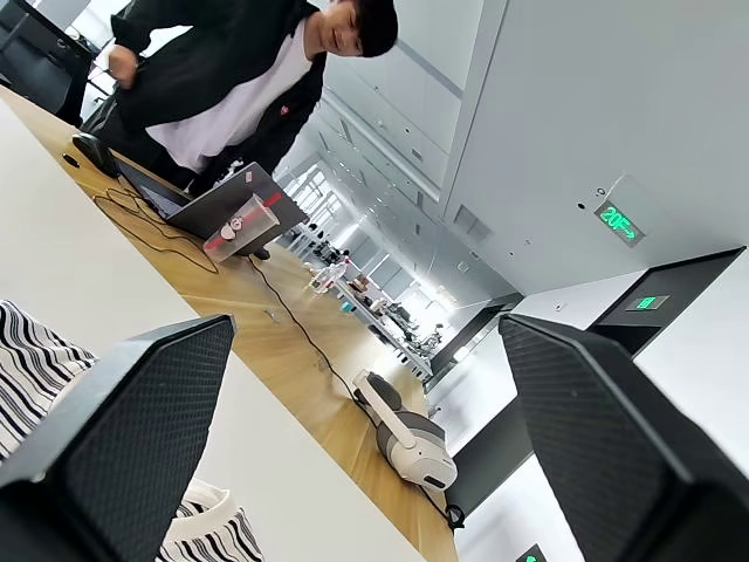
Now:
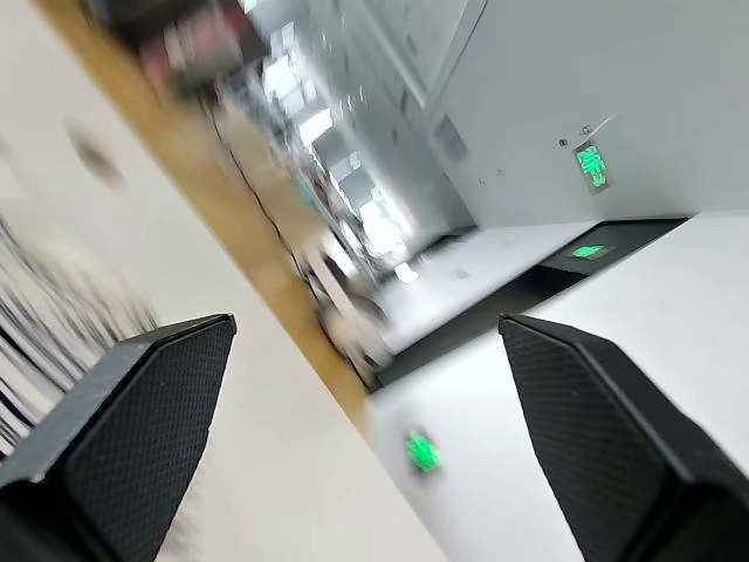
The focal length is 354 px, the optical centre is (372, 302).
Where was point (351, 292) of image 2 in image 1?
[403, 409]
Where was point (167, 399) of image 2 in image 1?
on the gripper
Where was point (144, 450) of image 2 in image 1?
on the gripper
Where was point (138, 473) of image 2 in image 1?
on the gripper
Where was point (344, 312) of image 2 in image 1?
[398, 433]
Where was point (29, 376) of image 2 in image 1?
out of view
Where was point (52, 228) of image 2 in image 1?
hidden
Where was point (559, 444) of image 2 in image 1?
on the gripper
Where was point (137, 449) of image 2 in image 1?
on the gripper
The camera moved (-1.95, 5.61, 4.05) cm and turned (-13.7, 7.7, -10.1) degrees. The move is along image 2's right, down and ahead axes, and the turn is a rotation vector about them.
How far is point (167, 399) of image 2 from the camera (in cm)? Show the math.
In image 1: it moves with the camera, so can't triangulate
Depth ≈ 7.2 cm
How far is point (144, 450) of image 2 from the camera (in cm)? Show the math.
In image 1: it moves with the camera, so can't triangulate
Depth ≈ 6.5 cm
